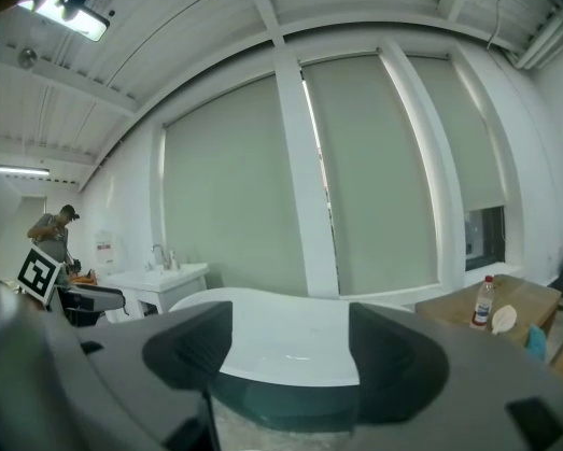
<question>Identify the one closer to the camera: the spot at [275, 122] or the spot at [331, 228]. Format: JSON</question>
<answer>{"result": "spot at [331, 228]"}</answer>
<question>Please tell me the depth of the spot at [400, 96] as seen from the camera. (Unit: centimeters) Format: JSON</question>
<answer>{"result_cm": 93.2}</answer>
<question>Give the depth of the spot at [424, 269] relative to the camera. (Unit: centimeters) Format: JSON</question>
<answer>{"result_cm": 96.4}</answer>
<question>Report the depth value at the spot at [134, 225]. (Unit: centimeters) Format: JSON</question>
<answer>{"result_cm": 162.7}</answer>
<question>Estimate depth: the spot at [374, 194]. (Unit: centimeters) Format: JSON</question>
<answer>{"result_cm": 107.1}</answer>
